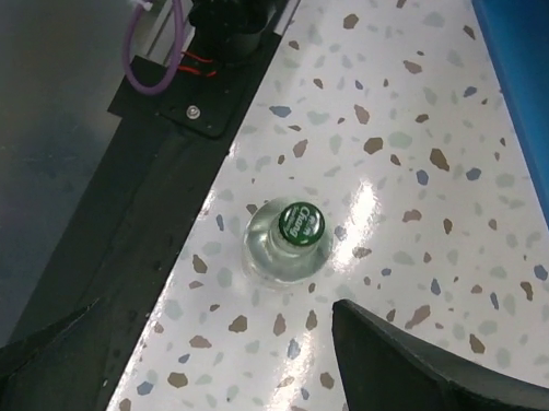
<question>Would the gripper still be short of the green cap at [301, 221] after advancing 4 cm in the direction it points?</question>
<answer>Yep.</answer>
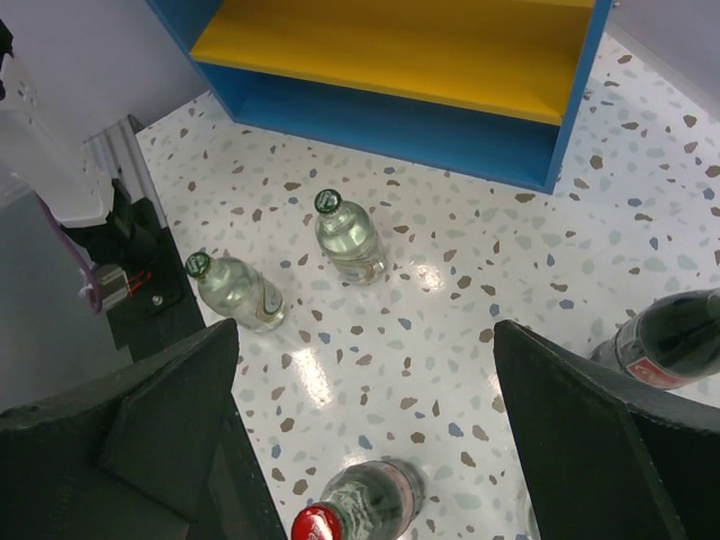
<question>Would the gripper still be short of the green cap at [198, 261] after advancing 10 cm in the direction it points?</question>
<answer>Yep.</answer>
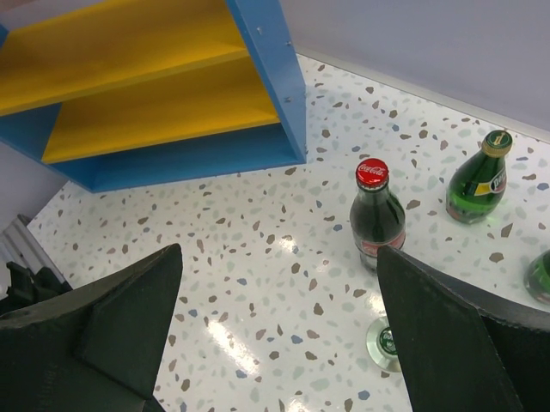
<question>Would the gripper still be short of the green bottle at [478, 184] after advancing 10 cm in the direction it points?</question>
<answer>Yep.</answer>
